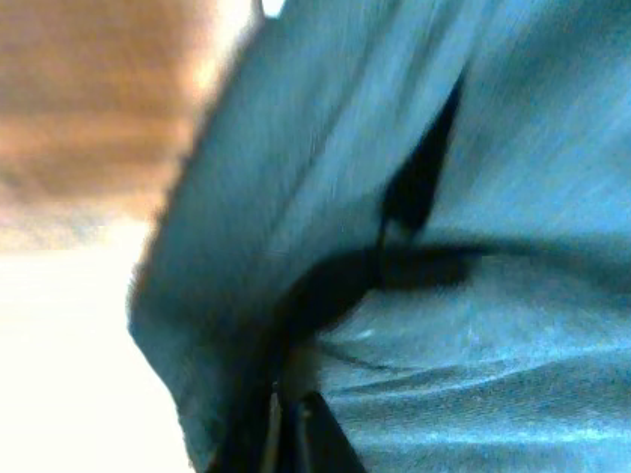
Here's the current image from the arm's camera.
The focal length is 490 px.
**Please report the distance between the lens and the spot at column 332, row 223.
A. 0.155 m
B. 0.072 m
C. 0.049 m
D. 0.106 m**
D

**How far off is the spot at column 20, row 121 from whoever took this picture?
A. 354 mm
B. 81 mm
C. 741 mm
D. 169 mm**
B

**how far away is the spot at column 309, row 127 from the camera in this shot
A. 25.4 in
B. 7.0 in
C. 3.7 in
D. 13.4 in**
C

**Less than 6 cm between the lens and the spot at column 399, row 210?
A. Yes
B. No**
B

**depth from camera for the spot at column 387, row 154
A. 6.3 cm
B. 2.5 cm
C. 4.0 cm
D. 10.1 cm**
D

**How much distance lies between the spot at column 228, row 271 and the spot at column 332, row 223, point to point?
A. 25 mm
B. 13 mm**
A

